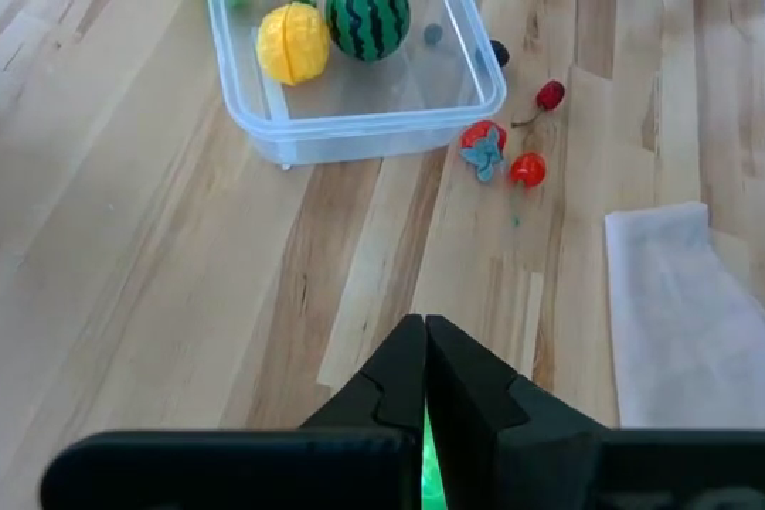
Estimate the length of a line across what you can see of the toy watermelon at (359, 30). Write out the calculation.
Actual span ~ 5.3 cm
Endpoints: (329, 30), (407, 30)
Apparent span = 407 - 329 = 78 px
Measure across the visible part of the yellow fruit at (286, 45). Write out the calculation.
Actual span ~ 4.9 cm
Endpoints: (258, 55), (327, 32)
Apparent span = sqrt((327 - 258)**2 + (55 - 32)**2) = 73 px
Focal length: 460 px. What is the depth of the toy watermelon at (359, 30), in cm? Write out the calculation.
Depth = focal length * actual span / apparent span = 460 * 5.3 / 78 = 31.3 cm
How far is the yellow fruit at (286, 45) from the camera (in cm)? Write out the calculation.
Depth = focal length * actual span / apparent span = 460 * 4.9 / 73 = 30.9 cm
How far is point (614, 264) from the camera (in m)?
0.334
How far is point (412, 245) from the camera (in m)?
0.305
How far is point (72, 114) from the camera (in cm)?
28.5
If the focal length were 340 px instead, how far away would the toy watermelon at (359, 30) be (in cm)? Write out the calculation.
Depth = focal length * actual span / apparent span = 340 * 5.3 / 78 = 23.1 cm
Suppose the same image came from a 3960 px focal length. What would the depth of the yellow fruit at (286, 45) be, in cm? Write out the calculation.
Depth = focal length * actual span / apparent span = 3960 * 4.9 / 73 = 265.8 cm
